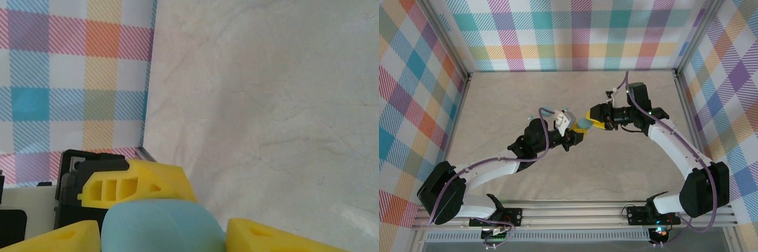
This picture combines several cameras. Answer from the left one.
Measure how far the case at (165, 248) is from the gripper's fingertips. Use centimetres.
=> 0.6
